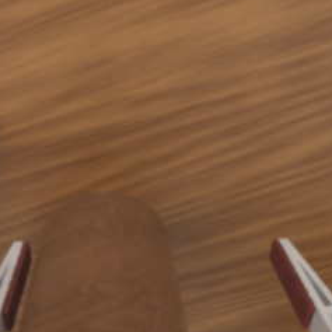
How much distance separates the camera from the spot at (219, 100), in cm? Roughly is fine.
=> Close to 12 cm.
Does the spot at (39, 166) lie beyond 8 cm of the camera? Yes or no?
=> yes
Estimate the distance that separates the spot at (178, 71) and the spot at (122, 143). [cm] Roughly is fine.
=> approx 3 cm
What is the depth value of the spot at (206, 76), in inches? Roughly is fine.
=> The depth is 5 in.
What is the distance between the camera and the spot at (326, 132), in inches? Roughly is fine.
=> Around 5 in.
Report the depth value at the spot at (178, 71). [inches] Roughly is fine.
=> Somewhere near 5 in.
